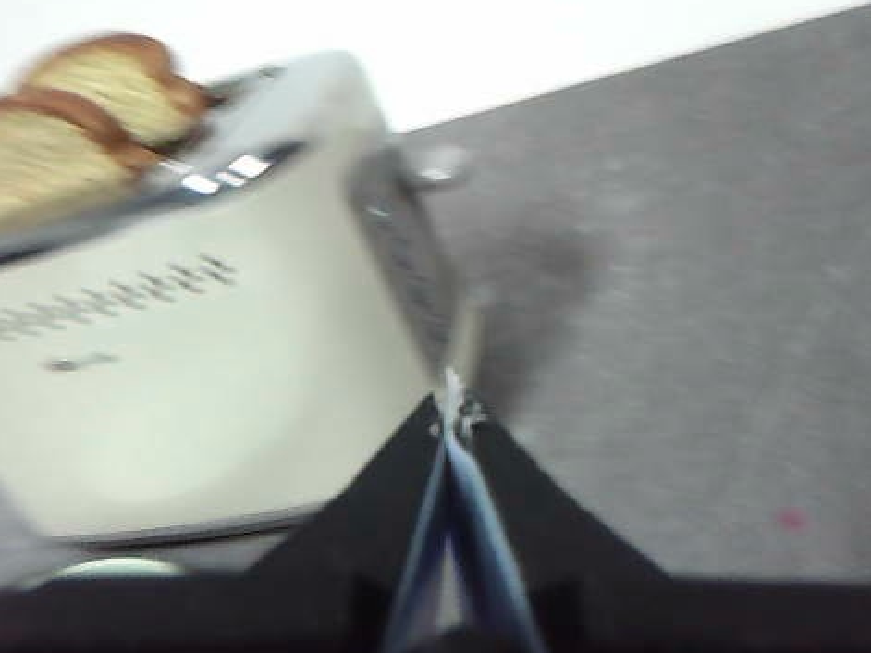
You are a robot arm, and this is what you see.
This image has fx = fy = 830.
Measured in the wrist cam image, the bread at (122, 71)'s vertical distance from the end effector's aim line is 0.009 meters up.
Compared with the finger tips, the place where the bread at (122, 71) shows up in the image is higher.
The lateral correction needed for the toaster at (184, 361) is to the left.
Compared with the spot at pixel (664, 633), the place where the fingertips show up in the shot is higher.
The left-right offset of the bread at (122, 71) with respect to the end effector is 0.154 meters to the left.
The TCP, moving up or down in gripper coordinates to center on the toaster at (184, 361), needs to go 0.094 meters down.
